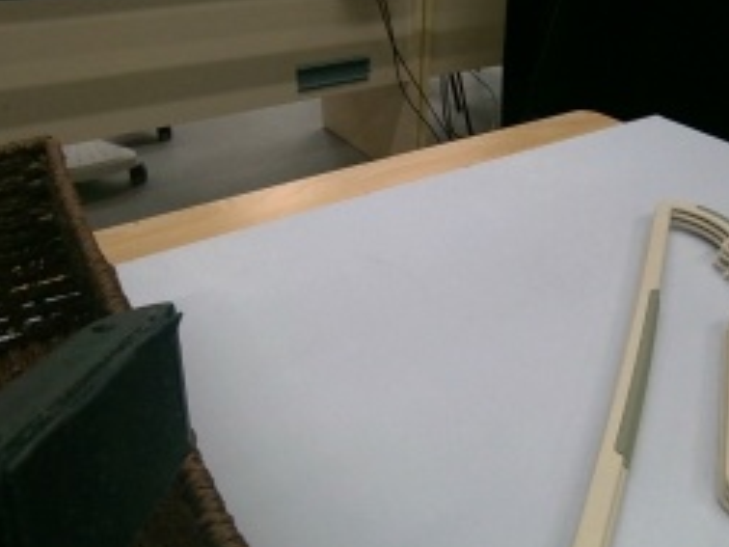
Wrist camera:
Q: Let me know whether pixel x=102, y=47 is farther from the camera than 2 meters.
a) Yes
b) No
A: b
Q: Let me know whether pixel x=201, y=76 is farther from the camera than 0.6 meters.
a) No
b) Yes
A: b
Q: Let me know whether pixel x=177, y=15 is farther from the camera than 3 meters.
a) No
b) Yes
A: a
